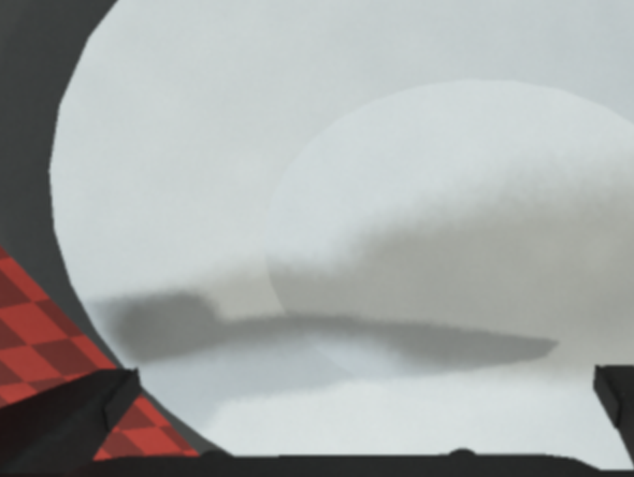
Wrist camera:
How much greater is the camera distance to the spot at <19, 212> than to the plate at <517, 152>? Measure in cm. Roughly 4.5cm
Find how much deeper the spot at <53, 305> is than the spot at <498, 19> in this image. Measure in cm. Roughly 8.7cm
How far from the camera would you say the spot at <575, 281> is? Measure in cm. Roughly 12.2cm
